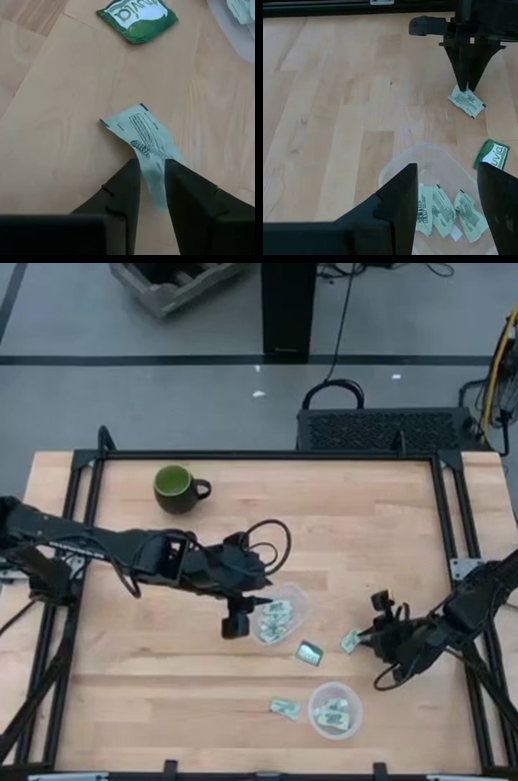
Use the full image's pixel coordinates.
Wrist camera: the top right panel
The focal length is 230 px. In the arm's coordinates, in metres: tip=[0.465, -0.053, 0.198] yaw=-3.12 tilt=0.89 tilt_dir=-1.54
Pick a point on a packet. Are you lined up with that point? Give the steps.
Packet: pixel (467, 103)
Spot straight below the gripper: (435, 229)
Error right in the image: about 0.054 m
Error up in the image: about 0.182 m
Image right, in the arm's axes = (cos(yaw), sin(yaw)) = (cos(-3.12), sin(-3.12)) = (-1.000, -0.022)
Image up, in the arm's axes = (-sin(yaw), cos(yaw)) = (0.022, -1.000)
Move = error right * image right + error up * image up = 0.054 * (-1.000, -0.022) + 0.182 * (0.022, -1.000) = (-0.050, -0.183) m
Goal = tip + move = (0.465, -0.053) + (-0.050, -0.183) = (0.415, -0.236) m
Distance to move = sqrt((-0.050)^2 + (-0.183)^2) = 0.190 m
Lined up (within 0.02 m)? 0.190 >= 0.02, so no
